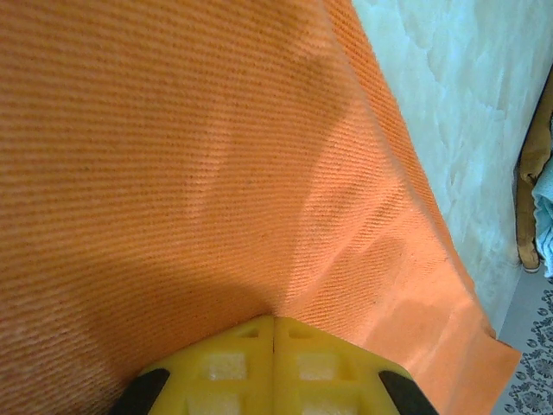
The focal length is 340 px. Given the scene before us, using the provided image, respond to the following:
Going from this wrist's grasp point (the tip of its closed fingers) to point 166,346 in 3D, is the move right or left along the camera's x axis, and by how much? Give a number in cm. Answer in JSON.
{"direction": "left", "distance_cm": 2.4}

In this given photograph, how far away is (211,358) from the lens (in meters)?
0.072

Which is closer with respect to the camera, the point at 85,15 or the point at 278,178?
the point at 85,15

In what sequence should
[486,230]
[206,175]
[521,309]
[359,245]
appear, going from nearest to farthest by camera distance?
[206,175] → [359,245] → [486,230] → [521,309]

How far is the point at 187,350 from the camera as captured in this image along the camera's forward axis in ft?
0.236

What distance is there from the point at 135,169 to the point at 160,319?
0.107 feet

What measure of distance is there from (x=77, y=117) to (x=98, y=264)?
1.00 inches

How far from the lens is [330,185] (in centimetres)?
9.5

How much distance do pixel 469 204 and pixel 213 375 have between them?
21.8cm

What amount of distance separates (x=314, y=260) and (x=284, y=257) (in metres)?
0.012

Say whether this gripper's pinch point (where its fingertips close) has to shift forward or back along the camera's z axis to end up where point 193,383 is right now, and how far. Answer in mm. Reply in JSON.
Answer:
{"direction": "back", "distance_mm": 33}

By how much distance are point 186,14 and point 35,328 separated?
58 millimetres

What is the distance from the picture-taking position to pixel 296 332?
0.082 m

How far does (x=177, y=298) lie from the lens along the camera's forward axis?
2.89 inches

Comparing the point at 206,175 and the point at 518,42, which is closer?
the point at 206,175

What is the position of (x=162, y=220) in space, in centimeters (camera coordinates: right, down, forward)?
(-2.1, 0.2, 6.6)

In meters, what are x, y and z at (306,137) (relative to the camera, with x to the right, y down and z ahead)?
(0.009, -0.018, 0.085)

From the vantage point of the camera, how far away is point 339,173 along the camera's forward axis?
9.6 cm

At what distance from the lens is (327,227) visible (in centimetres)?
10.1

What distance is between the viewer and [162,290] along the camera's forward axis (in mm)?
70

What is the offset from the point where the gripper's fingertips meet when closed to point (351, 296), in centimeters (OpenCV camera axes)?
(2.8, -0.3, 2.9)

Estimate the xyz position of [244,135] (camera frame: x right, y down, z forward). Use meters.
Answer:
(-0.006, -0.016, 0.074)

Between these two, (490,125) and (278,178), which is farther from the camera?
(490,125)

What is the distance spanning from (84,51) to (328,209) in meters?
0.070

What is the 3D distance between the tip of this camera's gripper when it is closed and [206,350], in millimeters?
26

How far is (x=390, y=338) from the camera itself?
6.25 inches

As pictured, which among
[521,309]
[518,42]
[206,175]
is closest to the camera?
[206,175]
